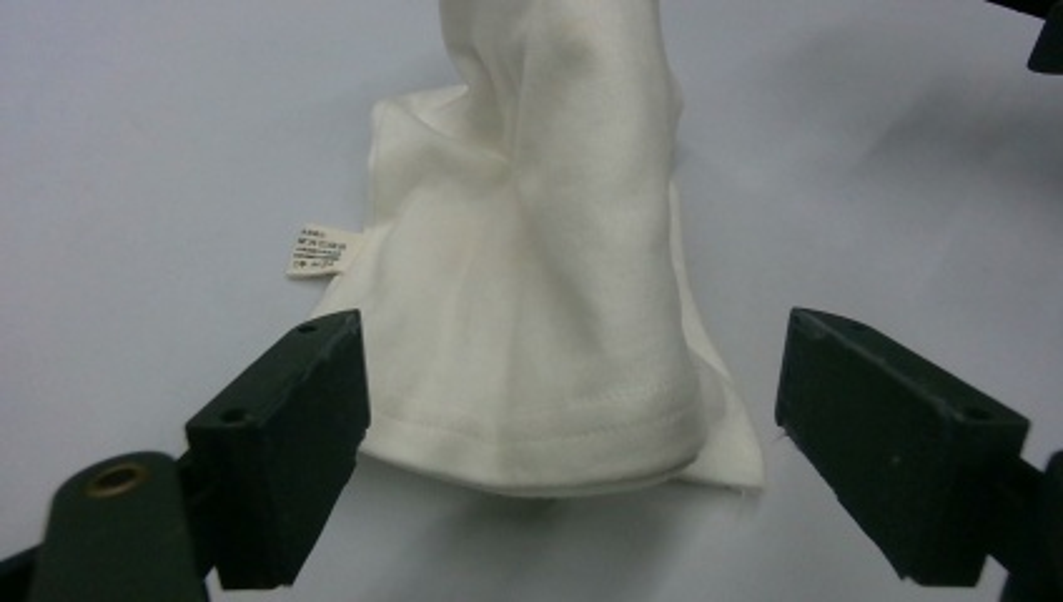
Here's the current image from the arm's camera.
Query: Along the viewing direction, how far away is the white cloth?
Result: approx. 0.123 m
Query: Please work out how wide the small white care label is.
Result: approx. 0.020 m
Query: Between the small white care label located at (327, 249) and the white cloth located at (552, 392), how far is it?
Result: approx. 0.110 m
